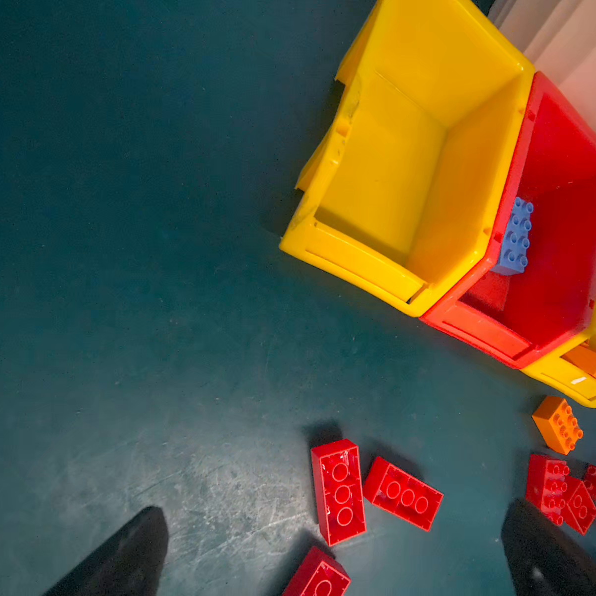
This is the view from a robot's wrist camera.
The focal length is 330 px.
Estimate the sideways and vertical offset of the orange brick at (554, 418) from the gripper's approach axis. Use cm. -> Right 23.1 cm, down 14.9 cm
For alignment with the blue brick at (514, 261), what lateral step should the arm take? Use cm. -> Right 17.3 cm
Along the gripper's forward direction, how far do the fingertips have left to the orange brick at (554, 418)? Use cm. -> 20.0 cm
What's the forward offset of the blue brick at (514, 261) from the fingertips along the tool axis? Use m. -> 0.236 m
